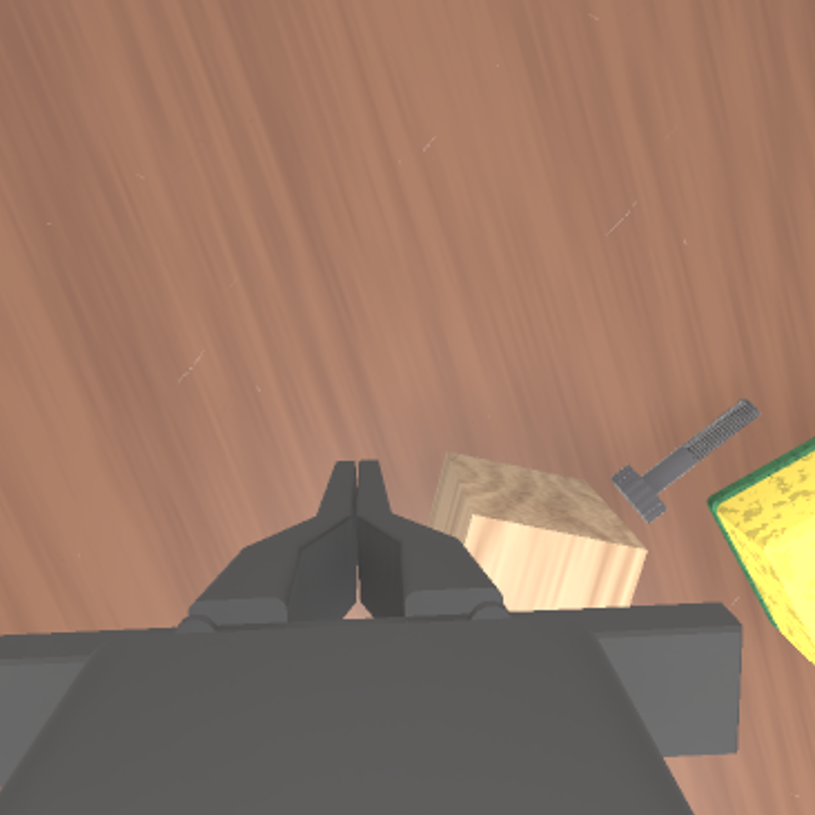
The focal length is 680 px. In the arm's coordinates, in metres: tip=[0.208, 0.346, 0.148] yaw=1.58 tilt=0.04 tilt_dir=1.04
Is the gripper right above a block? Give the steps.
Block: pixel (537, 535)
Spot straight below the gripper: (354, 388)
Offset right in the picture ≈ 0.049 m
Offset up in the picture ≈ -0.031 m
Picture right, in the arm's axes = (cos(yaw), sin(yaw)) = (cos(1.58), sin(1.58)) = (-0.009, 1.000)
Picture up, in the arm's axes = (-sin(yaw), cos(yaw)) = (-1.000, -0.009)
Move = offset right × picture right + offset up × picture up = 0.049 × (-0.009, 1.000) + (-0.031) × (-1.000, -0.009) = (0.031, 0.049) m
Target = tip + move = (0.208, 0.346) + (0.031, 0.049) = (0.239, 0.395) m
Length of the move = √(0.031² + 0.049²) = 0.058 m
Lined up (within 0.02 m)? 0.058 ≥ 0.02, so no
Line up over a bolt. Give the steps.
Bolt: pixel (680, 462)
Spot straight below the gripper: (354, 388)
Offset right in the picture ≈ 0.108 m
Offset up in the picture ≈ -0.028 m
Picture right, in the arm's axes = (cos(yaw), sin(yaw)) = (cos(1.58), sin(1.58)) = (-0.009, 1.000)
Picture up, in the arm's axes = (-sin(yaw), cos(yaw)) = (-1.000, -0.009)
Move = offset right × picture right + offset up × picture up = 0.108 × (-0.009, 1.000) + (-0.028) × (-1.000, -0.009) = (0.027, 0.108) m
Target = tip + move = (0.208, 0.346) + (0.027, 0.108) = (0.235, 0.454) m
Length of the move = √(0.027² + 0.108²) = 0.111 m
Lined up to begin with (within 0.02 m)? 0.111 ≥ 0.02, so no
